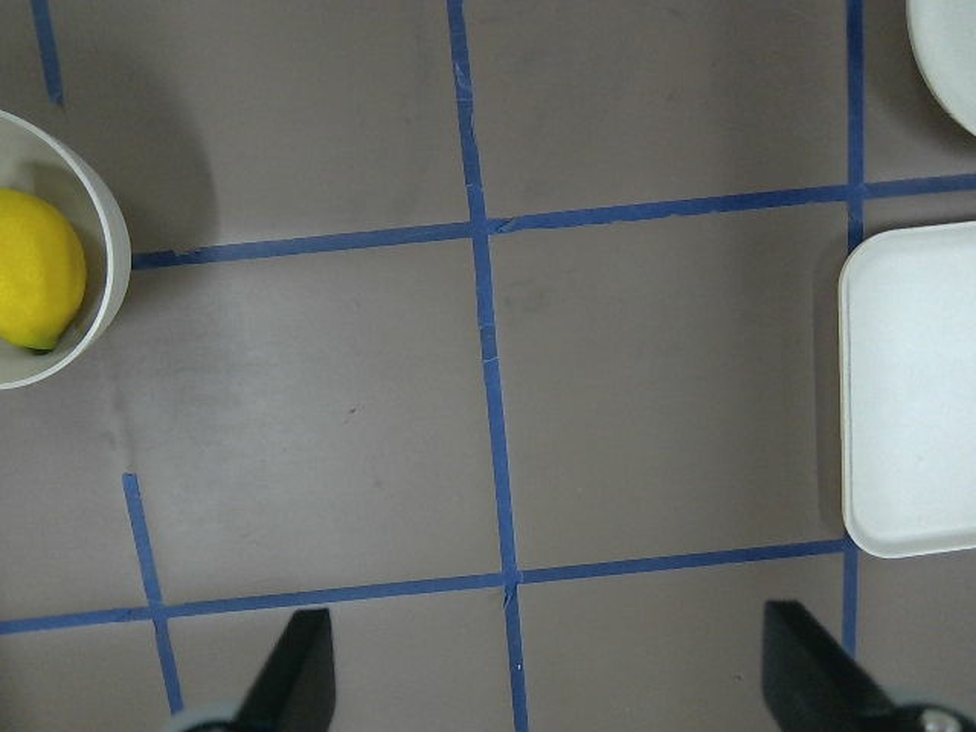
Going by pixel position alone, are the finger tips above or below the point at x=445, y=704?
The finger tips appear above the point at x=445, y=704 in the image.
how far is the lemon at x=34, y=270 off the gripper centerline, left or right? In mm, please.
Best guess: 265 mm to the left.
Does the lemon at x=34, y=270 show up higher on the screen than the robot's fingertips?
Yes.
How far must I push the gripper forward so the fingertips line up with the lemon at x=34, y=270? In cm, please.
24.0 cm ahead.
